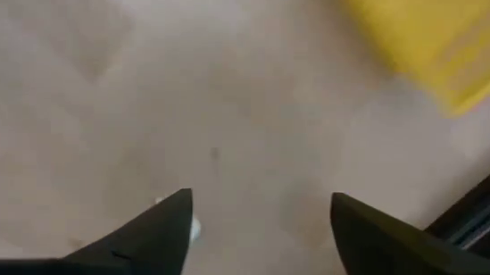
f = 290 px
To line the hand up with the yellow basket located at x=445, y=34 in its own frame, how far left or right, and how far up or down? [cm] In the end effector's frame, pointing the fingers straight at the yellow basket located at x=445, y=34 calls for a shift of 13 cm right and 6 cm up.
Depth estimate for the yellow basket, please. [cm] From the look of it, the yellow basket is 20 cm from the camera.
